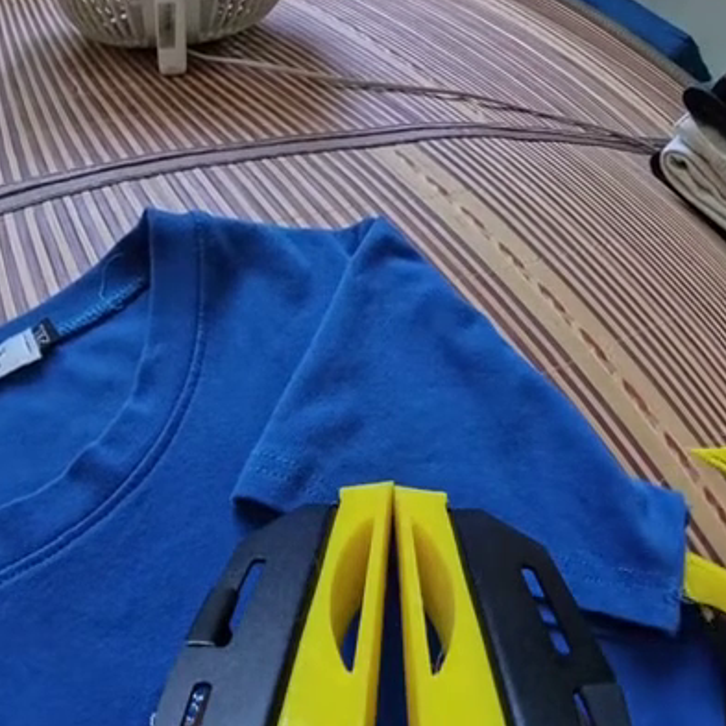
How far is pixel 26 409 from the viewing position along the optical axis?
0.755ft

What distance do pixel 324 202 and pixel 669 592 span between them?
0.358 m

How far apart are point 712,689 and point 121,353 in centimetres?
37.9

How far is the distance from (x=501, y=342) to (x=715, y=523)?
197 millimetres

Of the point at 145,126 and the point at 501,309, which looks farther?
the point at 145,126

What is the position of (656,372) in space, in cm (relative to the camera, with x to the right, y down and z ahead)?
(23.3, -0.2, 37.9)

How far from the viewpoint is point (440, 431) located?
273mm

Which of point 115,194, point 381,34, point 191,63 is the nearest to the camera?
point 115,194

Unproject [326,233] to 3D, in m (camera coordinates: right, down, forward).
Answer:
(-0.025, -0.090, 0.359)

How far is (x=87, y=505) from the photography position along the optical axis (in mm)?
207

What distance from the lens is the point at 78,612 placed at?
0.177 meters

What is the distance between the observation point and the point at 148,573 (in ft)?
0.643

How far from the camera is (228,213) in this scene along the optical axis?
1.227ft

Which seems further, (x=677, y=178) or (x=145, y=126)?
(x=677, y=178)

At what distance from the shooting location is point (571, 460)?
0.275 m

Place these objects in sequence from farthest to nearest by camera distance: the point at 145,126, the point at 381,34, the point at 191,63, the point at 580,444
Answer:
the point at 381,34, the point at 191,63, the point at 145,126, the point at 580,444

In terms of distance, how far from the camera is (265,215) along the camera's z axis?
0.382m

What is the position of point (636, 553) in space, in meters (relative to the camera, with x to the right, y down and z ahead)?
(0.146, 0.094, 0.238)

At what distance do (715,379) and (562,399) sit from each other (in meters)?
0.208

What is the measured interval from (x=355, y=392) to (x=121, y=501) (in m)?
0.129

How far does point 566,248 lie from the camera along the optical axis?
454mm

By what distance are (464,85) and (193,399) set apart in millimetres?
623

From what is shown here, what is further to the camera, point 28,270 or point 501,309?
point 501,309
